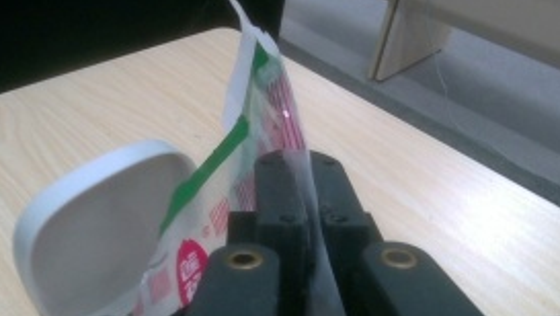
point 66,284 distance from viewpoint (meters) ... 0.16
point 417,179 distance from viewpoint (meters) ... 0.45
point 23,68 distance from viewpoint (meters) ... 0.83
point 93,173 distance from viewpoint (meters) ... 0.14
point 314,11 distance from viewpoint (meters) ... 2.34
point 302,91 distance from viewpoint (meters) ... 0.54
